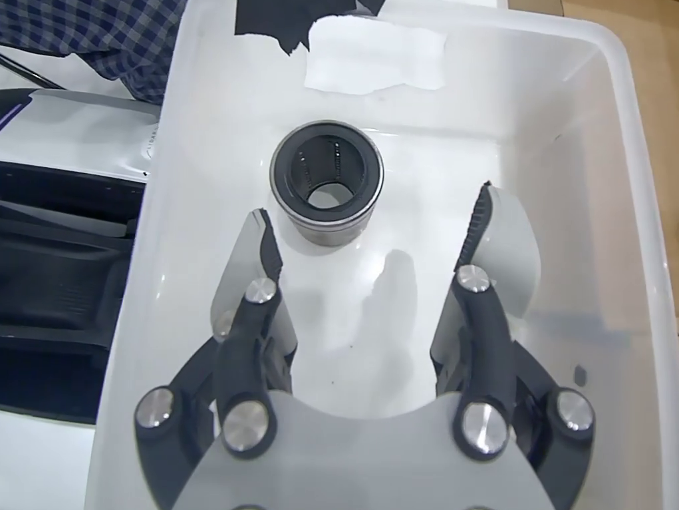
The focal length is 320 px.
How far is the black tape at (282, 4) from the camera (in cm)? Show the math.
Physical span ≈ 6.1 cm
Opposite edges: (236, 11), (376, 15)
Apparent span = √((376 - 236)² + (15 - 11)²) = 140 px
Distance from the camera = focal length · physical span / apparent span = 320 · 6.1 / 140 = 13.9 cm
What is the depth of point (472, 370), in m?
0.066
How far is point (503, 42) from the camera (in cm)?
14.8
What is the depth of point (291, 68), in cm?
16.9
